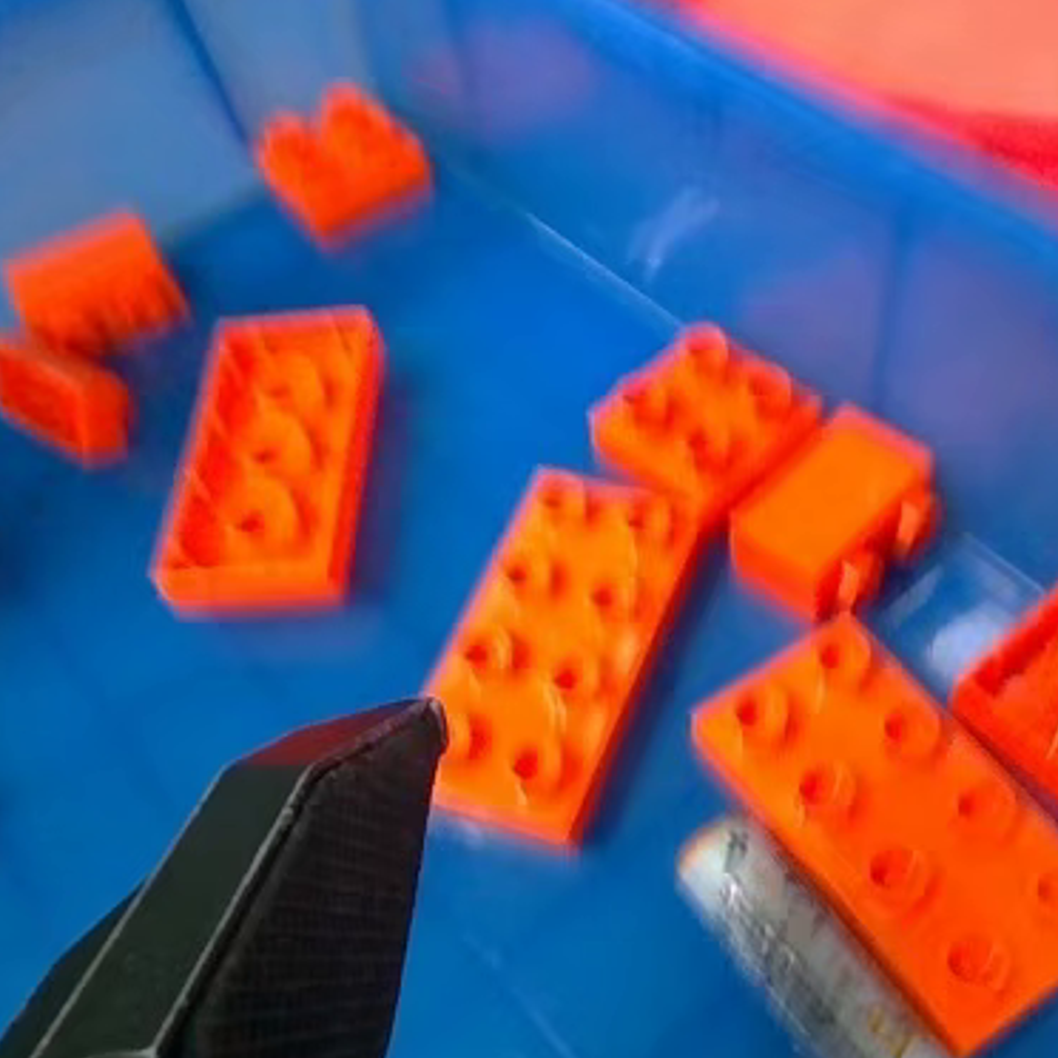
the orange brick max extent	6cm
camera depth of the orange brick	16cm
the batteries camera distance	15cm
